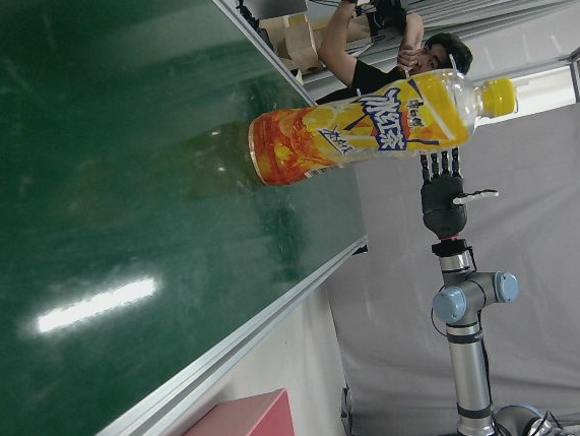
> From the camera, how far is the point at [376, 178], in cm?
About 154.3 cm from the camera.
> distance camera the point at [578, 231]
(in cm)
It's 140.7 cm away.
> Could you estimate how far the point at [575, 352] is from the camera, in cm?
The camera is 142.4 cm from the point at [575, 352].
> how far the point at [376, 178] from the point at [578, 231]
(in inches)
25.1 in
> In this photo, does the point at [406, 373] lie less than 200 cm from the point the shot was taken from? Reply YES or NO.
YES.
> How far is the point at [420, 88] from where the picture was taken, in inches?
14.2 in or so.
